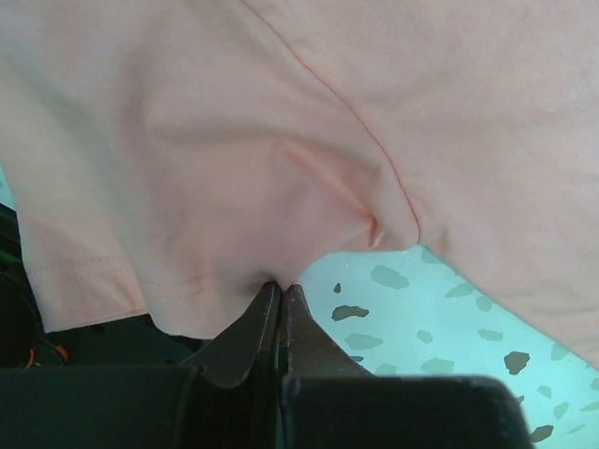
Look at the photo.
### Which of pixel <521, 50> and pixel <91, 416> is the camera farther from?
Pixel <521, 50>.

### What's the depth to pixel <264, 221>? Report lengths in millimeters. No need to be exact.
167 mm.

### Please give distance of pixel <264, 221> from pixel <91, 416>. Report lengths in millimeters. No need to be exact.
138 mm.

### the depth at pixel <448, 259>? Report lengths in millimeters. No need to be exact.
183 mm.

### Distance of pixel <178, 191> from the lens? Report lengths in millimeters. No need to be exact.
161 mm.

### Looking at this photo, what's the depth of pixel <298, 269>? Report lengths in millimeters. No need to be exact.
176 mm.

